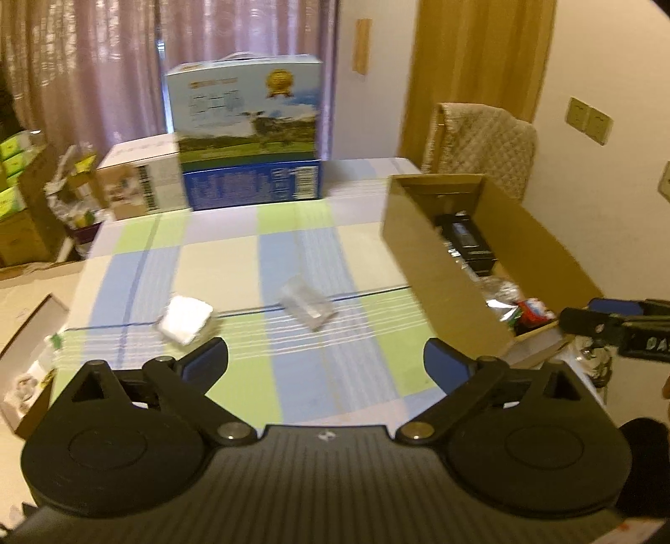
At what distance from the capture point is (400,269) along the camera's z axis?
0.511 m

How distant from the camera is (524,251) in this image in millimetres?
468

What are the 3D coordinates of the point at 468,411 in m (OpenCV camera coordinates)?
(0.035, 0.037, 0.066)

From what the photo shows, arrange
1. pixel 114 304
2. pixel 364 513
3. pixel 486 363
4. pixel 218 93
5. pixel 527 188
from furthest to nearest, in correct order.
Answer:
pixel 527 188
pixel 218 93
pixel 114 304
pixel 486 363
pixel 364 513

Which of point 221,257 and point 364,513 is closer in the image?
point 364,513

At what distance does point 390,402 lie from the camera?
0.346m

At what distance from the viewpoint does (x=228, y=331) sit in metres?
0.413

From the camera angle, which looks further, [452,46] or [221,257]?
[452,46]

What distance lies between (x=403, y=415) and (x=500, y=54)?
94.9 centimetres

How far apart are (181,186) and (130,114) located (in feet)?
3.708

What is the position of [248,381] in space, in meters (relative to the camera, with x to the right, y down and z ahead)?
(-0.097, 0.142, 0.360)

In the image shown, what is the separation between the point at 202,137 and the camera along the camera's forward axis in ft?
1.669

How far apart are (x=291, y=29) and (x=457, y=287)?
1.414 metres

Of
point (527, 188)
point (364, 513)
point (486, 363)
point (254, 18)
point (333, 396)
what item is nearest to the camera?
point (364, 513)

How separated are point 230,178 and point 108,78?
1249 millimetres

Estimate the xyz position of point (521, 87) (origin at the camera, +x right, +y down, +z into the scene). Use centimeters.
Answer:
(62.0, -56.5, 73.0)

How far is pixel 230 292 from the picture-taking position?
46.3 cm

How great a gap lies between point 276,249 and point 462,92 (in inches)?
26.99

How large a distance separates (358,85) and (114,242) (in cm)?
99.0

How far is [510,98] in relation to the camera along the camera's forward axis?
2.477ft

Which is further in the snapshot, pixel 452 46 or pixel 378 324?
pixel 452 46

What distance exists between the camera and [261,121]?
1.697ft

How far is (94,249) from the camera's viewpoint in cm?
50.5
